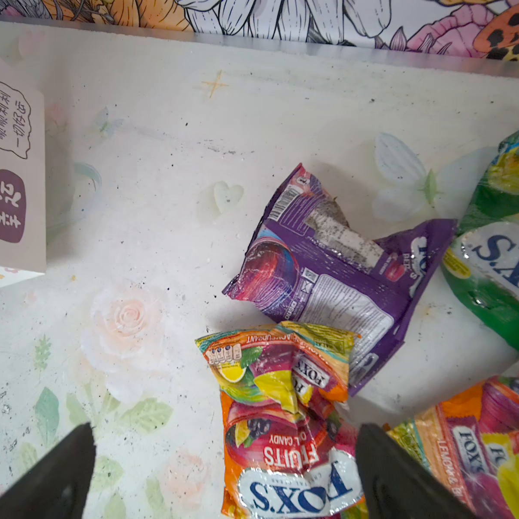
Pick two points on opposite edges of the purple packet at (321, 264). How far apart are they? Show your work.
True span ≈ 13.1 cm
Endpoints: (254, 230), (412, 312)
Apparent span = √((412 - 254)² + (312 - 230)²) = 178 px
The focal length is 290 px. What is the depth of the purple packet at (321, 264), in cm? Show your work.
Depth = focal length · true span / apparent span = 290 · 13.1 / 178 = 21.3 cm
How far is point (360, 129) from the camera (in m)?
0.287
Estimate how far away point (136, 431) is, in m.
0.278
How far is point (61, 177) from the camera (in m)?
0.373
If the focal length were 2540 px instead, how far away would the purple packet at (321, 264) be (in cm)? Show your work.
Depth = focal length · true span / apparent span = 2540 · 13.1 / 178 = 186.9 cm
